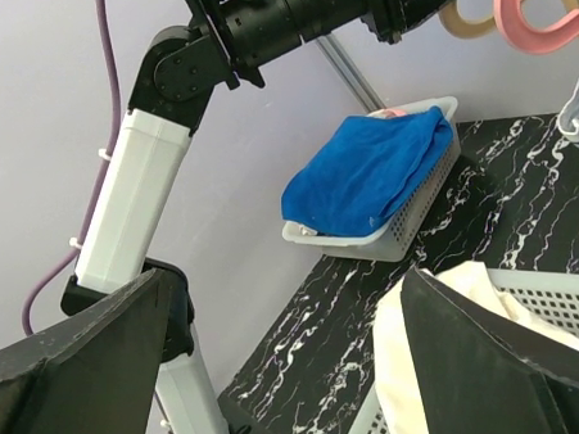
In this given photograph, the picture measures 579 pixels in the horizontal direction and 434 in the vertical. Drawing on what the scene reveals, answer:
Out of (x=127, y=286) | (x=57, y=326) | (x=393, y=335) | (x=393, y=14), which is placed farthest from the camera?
(x=393, y=335)

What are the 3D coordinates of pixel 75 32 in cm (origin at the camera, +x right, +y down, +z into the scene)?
(-35.1, -30.2, 81.4)

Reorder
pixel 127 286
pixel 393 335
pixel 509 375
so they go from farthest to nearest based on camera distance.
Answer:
pixel 393 335, pixel 127 286, pixel 509 375

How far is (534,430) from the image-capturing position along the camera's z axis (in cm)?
7.0

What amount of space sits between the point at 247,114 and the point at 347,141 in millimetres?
203

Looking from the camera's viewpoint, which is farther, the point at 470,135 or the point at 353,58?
the point at 353,58

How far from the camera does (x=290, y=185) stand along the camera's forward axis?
947 mm

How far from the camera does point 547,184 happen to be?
768 mm

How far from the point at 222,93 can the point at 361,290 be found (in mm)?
450

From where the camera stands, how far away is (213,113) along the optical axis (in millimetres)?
949

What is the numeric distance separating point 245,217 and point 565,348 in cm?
92.5

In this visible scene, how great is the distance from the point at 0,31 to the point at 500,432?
88.8 centimetres

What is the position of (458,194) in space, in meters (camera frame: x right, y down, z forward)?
(0.298, -0.040, 0.885)

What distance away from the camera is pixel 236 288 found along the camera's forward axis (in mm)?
1005

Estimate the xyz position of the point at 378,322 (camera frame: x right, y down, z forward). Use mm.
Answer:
(101, 121, 576)

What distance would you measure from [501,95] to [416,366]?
0.90 meters

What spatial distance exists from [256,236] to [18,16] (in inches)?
21.93

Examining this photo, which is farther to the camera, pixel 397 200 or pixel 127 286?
pixel 397 200

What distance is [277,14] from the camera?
375 mm

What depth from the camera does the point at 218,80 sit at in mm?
384

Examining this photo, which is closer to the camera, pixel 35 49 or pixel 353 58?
pixel 35 49

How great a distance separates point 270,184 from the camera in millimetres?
1025

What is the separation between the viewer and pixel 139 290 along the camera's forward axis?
0.12 metres
